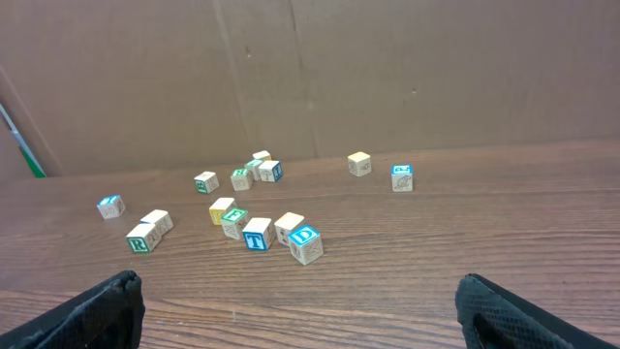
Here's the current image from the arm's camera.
Is the cream cube at (292, 219) left or right of the robot hand? Reply in plain English. -> Aligning the TCP with the cream cube at (292, 219) requires a shift to the left.
fingertips to the cream cube at (292, 219), forward component along the gripper's pointing direction only? Reply in plain English. -> The fingertips would come level with the cream cube at (292, 219) after a forward move of 274 millimetres.
